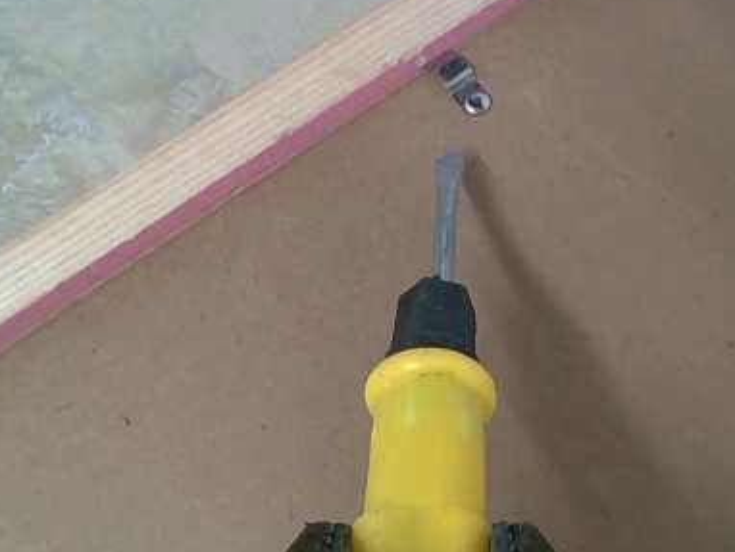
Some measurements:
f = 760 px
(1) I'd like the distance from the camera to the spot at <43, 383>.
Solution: Around 164 millimeters.
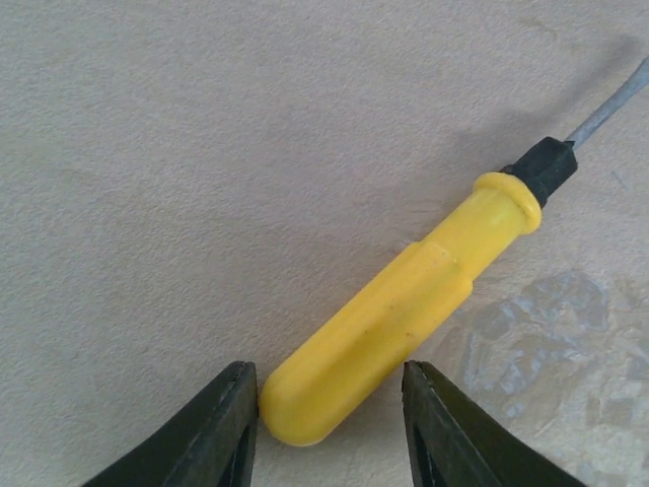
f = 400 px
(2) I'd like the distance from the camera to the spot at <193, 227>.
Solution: Around 101 millimeters.
